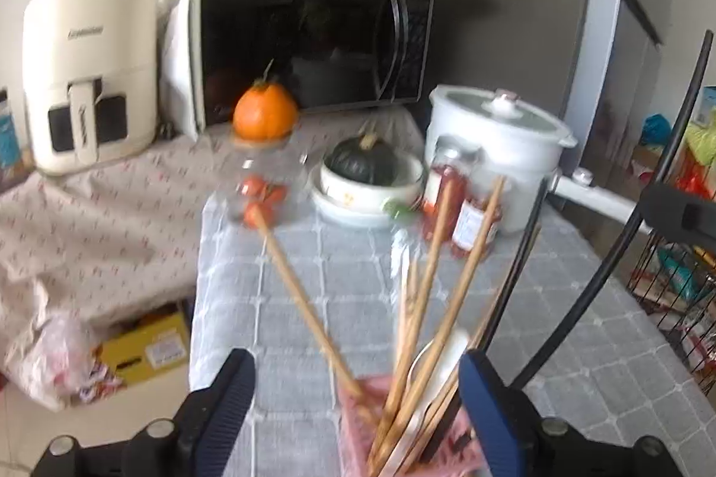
Farther one, the pink basket or the squash at (366, 158)?
The squash

Do you know how wide the squash at (366, 158) is? Report lengths in inches. Roughly is fine.
4 inches

I'd like the distance from the camera to the wooden chopstick at (429, 361). Report lengths in inches. Roughly is fine.
8 inches

